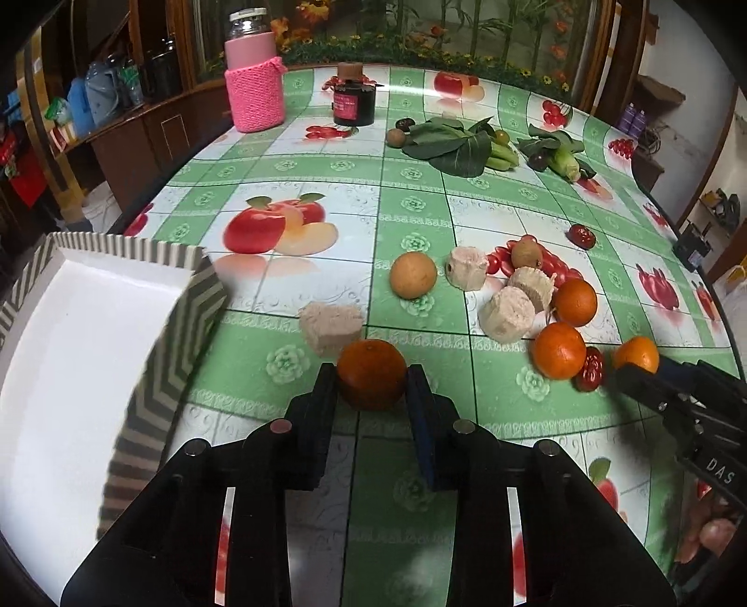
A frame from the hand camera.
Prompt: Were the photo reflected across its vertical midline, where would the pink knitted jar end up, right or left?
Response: right

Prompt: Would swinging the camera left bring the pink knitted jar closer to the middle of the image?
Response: yes

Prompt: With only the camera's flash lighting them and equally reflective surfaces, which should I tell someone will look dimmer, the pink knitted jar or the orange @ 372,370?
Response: the pink knitted jar

